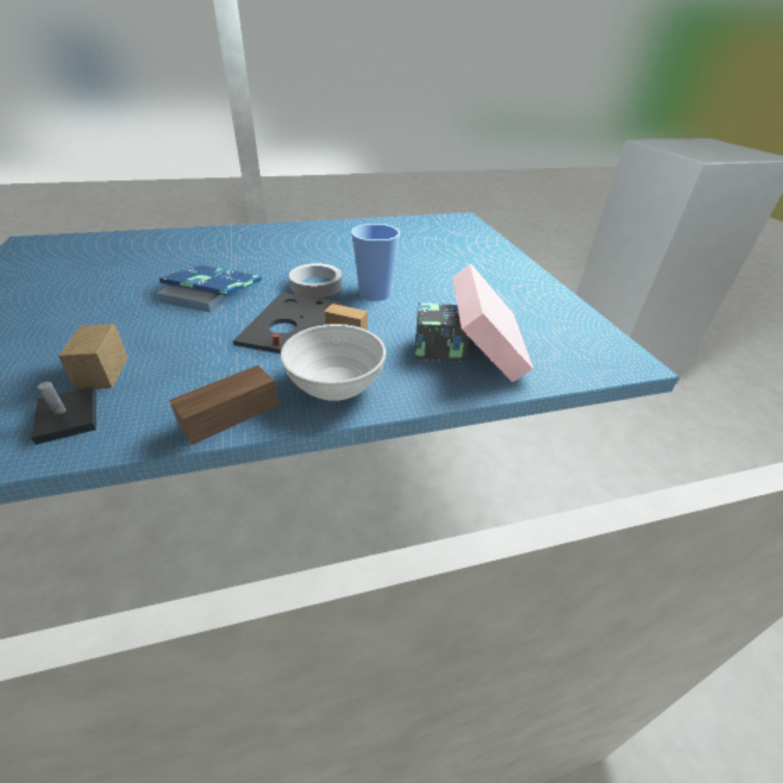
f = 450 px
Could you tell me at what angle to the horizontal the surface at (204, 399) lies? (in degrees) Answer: 0 degrees.
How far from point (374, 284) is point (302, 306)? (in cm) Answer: 13 cm.
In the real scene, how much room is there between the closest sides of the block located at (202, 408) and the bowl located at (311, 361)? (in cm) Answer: 2 cm.
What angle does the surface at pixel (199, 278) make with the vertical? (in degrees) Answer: 81 degrees.
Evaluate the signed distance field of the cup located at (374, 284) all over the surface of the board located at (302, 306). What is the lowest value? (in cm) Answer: 5 cm.
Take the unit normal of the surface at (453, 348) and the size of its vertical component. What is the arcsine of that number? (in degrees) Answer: 0 degrees.
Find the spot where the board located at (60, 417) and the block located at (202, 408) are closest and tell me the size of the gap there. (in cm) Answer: 9 cm.
